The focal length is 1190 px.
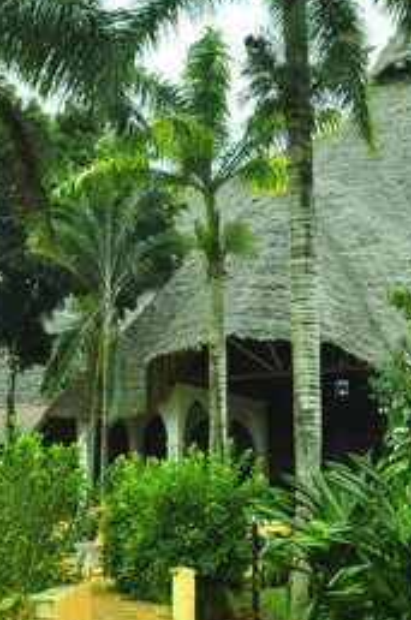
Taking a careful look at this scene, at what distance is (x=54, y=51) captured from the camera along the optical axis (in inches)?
525

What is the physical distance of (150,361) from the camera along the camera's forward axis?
23987mm

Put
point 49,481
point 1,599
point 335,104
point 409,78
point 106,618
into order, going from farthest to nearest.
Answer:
point 409,78, point 335,104, point 106,618, point 49,481, point 1,599

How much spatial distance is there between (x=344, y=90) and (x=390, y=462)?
16.9 ft

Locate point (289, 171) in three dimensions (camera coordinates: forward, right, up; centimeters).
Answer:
(1356, 97, 158)

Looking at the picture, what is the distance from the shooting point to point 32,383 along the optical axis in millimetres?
31820

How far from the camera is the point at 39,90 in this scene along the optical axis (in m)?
13.7

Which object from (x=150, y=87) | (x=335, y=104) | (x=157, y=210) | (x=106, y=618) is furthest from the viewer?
(x=157, y=210)

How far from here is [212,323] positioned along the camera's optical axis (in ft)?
66.4

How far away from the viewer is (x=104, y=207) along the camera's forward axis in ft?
77.7

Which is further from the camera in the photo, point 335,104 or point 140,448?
point 140,448

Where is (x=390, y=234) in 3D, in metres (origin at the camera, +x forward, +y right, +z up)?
(26.61, 4.12, 1.70)

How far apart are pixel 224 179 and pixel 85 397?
25.2 feet

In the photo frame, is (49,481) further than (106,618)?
No

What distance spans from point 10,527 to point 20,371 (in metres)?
19.9

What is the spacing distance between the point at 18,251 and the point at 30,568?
15.9 metres

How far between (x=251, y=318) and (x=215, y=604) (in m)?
9.01

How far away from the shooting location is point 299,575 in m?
12.6

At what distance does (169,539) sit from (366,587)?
373 centimetres

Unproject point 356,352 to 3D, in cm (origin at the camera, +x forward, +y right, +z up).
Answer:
(2153, 269, -72)

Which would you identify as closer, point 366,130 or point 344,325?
point 366,130

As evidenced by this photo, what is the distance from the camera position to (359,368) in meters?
23.6

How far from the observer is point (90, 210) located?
77.9ft
